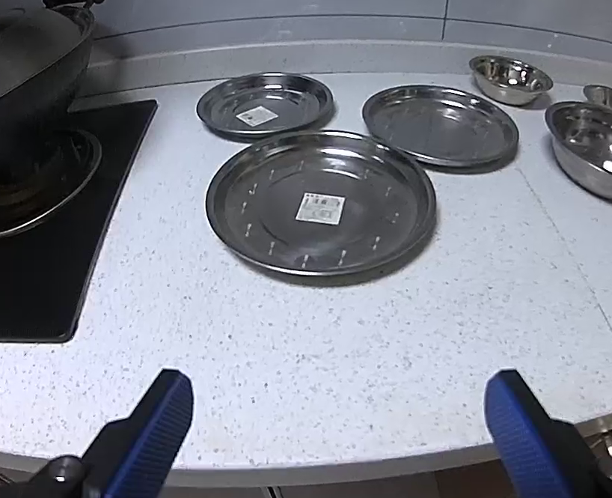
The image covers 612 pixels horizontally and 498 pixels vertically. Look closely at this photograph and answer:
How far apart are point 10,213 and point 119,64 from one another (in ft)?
1.05

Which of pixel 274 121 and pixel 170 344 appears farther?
pixel 274 121

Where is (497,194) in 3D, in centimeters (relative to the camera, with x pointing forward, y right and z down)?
(44.9, 20.0, -5.8)

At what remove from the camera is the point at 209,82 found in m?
0.66

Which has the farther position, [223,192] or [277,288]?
[223,192]

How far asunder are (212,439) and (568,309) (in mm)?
297

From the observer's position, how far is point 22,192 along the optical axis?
444 millimetres

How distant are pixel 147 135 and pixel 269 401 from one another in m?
0.39

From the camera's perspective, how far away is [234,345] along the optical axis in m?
0.33

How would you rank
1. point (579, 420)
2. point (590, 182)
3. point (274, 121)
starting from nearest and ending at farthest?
point (579, 420) < point (590, 182) < point (274, 121)

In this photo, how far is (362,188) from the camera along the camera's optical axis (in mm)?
456

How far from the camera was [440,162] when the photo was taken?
47.0 cm

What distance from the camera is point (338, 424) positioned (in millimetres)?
284

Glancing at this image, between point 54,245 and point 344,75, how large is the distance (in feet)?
1.55

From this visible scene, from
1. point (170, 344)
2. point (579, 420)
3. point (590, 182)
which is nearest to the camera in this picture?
point (579, 420)

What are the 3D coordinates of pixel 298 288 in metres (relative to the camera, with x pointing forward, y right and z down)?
(0.367, -0.006, 0.032)

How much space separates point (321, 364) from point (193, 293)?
0.401 ft

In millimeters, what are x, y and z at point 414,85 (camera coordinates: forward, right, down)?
(585, 145, -222)

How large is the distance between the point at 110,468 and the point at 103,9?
0.70 metres

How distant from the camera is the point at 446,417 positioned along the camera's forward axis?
28.3 cm

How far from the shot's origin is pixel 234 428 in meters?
0.28

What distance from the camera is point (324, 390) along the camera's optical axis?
0.30m

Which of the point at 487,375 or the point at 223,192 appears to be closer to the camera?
the point at 487,375
